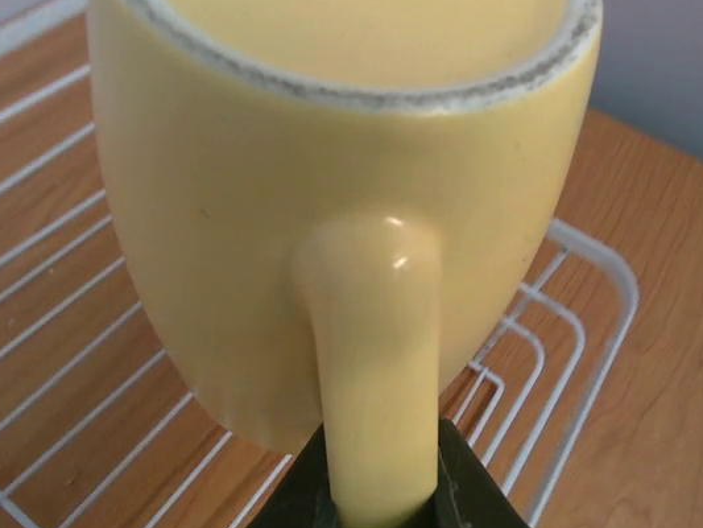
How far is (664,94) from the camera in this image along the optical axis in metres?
0.427

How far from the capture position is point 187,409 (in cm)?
27.7

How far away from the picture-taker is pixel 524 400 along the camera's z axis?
0.948 ft

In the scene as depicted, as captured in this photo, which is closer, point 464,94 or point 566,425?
point 464,94

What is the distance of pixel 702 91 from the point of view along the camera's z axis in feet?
1.337

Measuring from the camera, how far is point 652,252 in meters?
0.349

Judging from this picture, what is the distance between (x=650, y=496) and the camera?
0.266 m

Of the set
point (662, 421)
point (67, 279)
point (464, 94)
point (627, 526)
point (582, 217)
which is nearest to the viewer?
point (464, 94)

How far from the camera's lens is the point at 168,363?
290mm

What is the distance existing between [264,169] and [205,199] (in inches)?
0.43

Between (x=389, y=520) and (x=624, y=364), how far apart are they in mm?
288

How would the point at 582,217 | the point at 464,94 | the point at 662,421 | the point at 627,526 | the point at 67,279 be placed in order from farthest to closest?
the point at 582,217 > the point at 67,279 > the point at 662,421 > the point at 627,526 > the point at 464,94

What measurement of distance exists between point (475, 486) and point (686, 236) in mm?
373

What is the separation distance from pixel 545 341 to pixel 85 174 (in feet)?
1.046

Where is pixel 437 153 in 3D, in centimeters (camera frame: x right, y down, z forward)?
(1.0, -1.3, 6.2)

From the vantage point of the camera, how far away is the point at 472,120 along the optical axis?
0.201ft

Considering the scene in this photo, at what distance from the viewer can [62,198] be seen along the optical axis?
342 millimetres

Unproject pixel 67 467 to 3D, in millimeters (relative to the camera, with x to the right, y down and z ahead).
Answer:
(-140, 101, 259)

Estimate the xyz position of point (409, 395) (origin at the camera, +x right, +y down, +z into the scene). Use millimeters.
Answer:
(7, 16, 63)

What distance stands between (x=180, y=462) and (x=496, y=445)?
165mm

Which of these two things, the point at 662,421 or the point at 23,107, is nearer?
the point at 662,421

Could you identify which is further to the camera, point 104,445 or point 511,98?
point 104,445

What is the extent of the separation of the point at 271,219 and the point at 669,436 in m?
0.308
